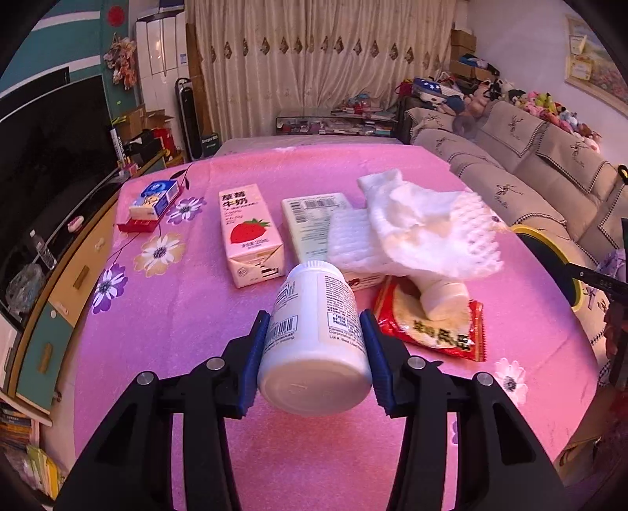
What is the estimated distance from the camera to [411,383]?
68 mm

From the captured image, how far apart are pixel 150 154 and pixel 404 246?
209.1 cm

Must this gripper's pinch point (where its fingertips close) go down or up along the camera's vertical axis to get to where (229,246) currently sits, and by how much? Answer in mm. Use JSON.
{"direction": "up", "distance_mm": 45}

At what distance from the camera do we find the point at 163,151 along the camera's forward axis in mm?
1640

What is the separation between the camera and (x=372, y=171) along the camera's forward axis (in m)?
0.378

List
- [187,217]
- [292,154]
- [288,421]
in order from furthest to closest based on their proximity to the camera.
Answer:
[292,154], [187,217], [288,421]

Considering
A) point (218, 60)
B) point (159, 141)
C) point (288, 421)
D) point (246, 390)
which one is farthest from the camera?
point (218, 60)

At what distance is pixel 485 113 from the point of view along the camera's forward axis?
4.808ft

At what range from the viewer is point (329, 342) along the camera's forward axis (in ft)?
0.270

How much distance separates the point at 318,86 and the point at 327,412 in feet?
9.564

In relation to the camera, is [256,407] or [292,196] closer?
[256,407]

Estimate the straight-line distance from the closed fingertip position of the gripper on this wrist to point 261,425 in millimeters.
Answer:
83

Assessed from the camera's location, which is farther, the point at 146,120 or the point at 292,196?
the point at 146,120

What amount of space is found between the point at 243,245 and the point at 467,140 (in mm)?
2138

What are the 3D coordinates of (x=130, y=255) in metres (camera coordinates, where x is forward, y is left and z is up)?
(0.241, 0.228, 0.005)

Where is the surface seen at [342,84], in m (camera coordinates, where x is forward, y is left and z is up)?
(2.176, -0.333, 1.953)

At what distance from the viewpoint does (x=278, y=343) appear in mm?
86

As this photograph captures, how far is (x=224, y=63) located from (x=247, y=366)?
2.904 metres

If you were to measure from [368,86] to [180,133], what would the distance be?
2.060m

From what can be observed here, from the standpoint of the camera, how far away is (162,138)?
1.659 meters

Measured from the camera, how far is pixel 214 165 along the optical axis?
14.25 inches

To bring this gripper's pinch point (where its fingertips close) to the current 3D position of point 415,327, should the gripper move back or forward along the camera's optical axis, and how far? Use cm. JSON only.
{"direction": "forward", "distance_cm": 4.4}

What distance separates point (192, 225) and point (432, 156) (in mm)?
458

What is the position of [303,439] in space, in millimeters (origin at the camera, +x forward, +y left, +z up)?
(125, 5, -117)

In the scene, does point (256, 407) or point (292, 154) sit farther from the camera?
point (292, 154)

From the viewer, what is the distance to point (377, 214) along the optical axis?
6.58 inches

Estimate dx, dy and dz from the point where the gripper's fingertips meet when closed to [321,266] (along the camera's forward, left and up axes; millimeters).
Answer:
(9, -6, 31)
